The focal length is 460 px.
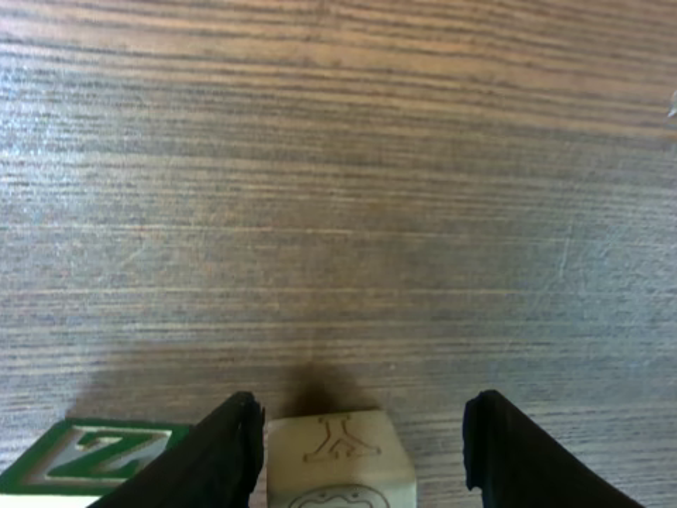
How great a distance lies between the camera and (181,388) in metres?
0.116

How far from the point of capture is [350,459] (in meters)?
0.097

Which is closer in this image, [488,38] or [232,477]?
[232,477]

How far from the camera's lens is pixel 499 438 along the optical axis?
7.7cm

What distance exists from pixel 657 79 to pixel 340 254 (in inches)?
4.14

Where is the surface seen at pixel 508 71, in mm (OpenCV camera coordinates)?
(46, -49, 120)

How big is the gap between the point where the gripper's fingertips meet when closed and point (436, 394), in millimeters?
36

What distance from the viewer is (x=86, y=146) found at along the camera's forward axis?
0.109m

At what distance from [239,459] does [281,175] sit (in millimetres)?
65

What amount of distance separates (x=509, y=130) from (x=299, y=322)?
76 millimetres

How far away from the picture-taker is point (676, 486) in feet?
0.446

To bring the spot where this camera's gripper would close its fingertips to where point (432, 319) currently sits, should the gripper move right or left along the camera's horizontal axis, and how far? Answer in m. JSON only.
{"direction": "right", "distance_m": 0.019}

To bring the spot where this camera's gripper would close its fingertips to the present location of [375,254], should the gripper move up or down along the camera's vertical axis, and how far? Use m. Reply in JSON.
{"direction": "up", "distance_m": 0.034}

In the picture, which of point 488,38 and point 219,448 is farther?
point 488,38

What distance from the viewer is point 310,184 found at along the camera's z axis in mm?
116

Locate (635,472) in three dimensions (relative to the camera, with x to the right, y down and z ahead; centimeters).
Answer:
(9.2, 6.7, 13.4)

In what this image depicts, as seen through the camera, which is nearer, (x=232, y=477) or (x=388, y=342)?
(x=232, y=477)

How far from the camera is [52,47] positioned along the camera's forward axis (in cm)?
10.7

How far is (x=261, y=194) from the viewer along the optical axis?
4.51 inches

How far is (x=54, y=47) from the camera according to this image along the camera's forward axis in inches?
4.21

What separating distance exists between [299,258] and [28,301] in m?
0.063

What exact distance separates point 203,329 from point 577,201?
0.107 meters

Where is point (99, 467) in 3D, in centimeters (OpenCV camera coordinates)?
(-4.7, 4.3, 9.4)

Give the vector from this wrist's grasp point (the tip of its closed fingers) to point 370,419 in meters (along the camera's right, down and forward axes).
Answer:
(0.002, 0.008, 0.021)

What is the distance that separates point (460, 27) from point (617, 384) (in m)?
0.112
